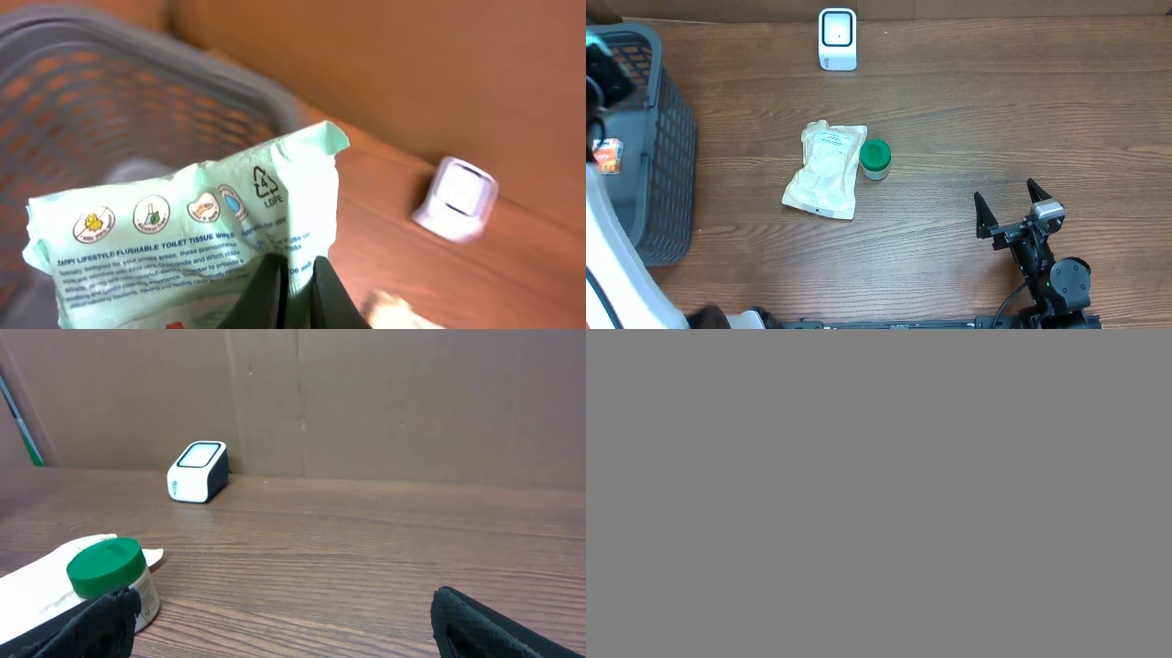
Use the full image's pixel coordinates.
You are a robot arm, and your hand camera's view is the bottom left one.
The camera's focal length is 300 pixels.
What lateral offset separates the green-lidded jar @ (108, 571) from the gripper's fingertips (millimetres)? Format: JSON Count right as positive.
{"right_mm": -169}

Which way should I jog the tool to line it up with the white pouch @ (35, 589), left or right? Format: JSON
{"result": "left"}

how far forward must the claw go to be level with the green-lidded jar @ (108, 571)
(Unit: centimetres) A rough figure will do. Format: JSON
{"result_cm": 14}

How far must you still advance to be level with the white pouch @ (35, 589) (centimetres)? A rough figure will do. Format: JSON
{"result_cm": 18}

